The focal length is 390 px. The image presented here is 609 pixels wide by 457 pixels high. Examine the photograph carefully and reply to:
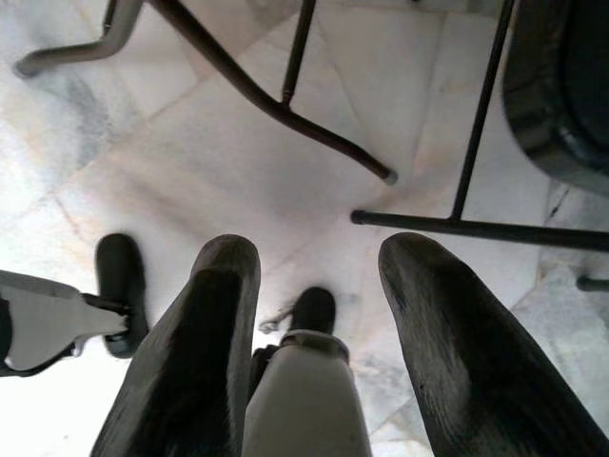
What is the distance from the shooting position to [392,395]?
2.088ft

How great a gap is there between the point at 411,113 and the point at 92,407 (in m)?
0.710

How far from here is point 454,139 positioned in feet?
2.116

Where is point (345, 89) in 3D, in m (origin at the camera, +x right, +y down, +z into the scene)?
(0.066, -0.223, 0.641)

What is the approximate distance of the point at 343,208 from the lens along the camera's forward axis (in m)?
0.638

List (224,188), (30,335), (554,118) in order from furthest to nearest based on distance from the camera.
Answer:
(224,188), (30,335), (554,118)

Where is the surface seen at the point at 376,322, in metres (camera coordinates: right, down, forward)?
(0.116, 0.162, 0.637)

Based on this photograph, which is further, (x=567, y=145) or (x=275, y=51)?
(x=275, y=51)

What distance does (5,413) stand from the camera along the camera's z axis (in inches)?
24.88

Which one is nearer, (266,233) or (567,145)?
(567,145)

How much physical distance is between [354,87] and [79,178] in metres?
0.480

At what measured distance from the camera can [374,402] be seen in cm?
63.6

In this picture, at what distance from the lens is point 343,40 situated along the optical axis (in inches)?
25.25

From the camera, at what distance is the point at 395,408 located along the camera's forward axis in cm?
63.7

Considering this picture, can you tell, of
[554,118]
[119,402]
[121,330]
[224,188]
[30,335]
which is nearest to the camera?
[119,402]

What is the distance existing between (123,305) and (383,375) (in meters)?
0.428

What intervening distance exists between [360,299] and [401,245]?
0.559 metres

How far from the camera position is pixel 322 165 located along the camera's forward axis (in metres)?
0.638

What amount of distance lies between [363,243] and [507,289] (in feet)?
0.840

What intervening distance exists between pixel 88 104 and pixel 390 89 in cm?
50.0

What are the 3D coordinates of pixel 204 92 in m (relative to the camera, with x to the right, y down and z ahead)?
(-0.167, -0.215, 0.629)

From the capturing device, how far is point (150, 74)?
62.9 centimetres

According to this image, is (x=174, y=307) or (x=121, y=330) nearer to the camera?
(x=174, y=307)
